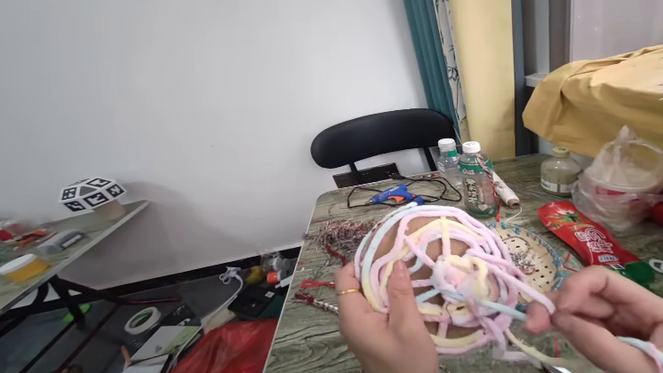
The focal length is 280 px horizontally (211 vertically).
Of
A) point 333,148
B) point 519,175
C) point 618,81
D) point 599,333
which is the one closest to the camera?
point 599,333

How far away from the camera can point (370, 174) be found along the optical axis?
44.53 inches

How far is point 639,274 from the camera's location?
0.382 meters

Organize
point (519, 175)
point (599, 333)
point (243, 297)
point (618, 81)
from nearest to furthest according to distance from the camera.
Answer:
point (599, 333), point (618, 81), point (519, 175), point (243, 297)

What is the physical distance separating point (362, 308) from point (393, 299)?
23 millimetres

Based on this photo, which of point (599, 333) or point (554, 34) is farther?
point (554, 34)

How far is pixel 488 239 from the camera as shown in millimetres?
250

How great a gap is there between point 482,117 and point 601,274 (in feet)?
2.032

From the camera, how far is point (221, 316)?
1.407 metres

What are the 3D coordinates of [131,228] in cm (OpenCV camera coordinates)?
(-80.5, 20.0, 142.0)

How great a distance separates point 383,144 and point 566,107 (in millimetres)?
516

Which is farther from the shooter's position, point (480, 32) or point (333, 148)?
point (333, 148)

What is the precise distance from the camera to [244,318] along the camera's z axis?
1.316m

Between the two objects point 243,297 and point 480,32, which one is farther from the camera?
point 243,297

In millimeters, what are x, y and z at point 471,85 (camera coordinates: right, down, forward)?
(339, -323, 584)

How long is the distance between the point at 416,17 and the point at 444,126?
0.435 meters

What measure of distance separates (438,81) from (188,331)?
5.191 feet

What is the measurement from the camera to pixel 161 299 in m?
1.605

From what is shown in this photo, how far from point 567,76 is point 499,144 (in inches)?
12.59

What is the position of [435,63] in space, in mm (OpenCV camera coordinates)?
(287, -458, 672)

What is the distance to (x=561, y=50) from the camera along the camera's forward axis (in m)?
0.446

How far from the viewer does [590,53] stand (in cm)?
43.3

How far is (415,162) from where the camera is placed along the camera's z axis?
1.118 m
